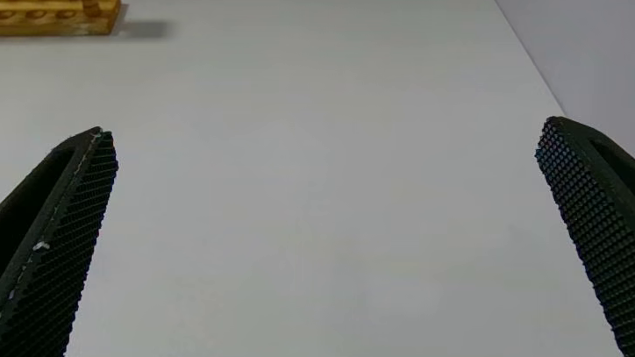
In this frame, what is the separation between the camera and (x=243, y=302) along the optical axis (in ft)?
1.02

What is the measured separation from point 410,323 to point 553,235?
0.14 meters

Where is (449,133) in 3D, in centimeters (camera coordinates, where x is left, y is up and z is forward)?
(-10.6, 3.7, 47.0)

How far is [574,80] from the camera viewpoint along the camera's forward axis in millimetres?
496

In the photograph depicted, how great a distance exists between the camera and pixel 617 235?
101mm

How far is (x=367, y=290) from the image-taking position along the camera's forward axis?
33.5 cm

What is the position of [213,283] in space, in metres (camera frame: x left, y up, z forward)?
(0.059, -0.059, 0.319)

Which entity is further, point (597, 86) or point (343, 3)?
point (343, 3)

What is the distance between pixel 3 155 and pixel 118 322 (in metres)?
0.17

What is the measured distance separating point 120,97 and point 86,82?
4.1 centimetres

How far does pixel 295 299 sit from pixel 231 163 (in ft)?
0.42

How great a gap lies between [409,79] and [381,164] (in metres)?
0.13

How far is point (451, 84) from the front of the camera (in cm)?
52.7

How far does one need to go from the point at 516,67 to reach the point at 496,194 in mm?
195

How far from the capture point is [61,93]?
455mm

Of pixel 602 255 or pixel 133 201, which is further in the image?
pixel 133 201

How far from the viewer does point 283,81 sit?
0.50 m

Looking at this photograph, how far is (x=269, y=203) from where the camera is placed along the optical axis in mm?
383

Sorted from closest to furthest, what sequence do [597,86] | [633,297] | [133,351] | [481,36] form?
[633,297] → [133,351] → [597,86] → [481,36]

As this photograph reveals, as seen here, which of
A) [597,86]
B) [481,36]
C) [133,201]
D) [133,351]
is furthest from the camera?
[481,36]

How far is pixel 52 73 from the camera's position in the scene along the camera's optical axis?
18.83 inches

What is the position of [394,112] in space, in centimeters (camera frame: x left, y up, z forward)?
(-6.3, 5.6, 48.4)

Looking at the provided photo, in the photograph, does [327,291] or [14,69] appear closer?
[327,291]
